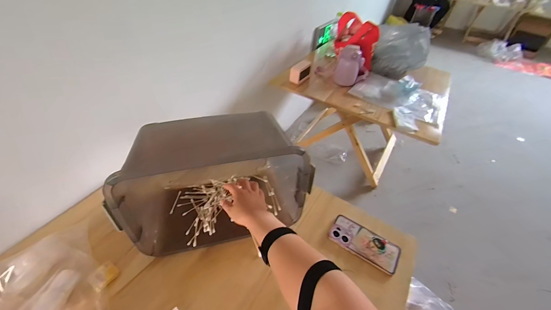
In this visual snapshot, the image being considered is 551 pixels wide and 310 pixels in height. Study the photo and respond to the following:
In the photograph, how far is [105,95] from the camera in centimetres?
69.3

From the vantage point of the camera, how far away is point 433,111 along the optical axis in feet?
3.504

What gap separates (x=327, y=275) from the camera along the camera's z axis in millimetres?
306

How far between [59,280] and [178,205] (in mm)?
254

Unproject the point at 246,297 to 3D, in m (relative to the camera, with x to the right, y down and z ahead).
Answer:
(-0.059, 0.293, 0.487)

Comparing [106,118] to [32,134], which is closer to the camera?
[32,134]

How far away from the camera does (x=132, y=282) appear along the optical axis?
0.477m

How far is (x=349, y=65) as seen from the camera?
115.4 cm

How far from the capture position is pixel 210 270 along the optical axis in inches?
20.24

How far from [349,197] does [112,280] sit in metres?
1.463

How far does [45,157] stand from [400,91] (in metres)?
1.419

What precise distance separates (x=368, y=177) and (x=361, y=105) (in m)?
0.529

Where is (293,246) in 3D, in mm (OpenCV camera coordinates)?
(27, 142, 365)

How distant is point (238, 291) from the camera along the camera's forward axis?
1.618ft

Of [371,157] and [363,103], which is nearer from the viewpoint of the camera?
[363,103]

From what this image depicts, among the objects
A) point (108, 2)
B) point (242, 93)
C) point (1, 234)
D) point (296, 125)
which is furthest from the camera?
point (296, 125)

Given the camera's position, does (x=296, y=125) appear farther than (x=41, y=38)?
Yes

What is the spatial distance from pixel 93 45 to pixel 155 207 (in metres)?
0.485

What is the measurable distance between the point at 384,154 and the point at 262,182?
3.873 feet

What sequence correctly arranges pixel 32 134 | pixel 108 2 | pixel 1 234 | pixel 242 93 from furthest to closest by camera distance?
pixel 242 93
pixel 108 2
pixel 32 134
pixel 1 234

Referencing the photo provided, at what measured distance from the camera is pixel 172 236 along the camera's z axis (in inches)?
21.69

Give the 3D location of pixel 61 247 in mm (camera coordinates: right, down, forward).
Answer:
(-458, 198, 508)

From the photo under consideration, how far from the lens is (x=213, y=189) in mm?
644
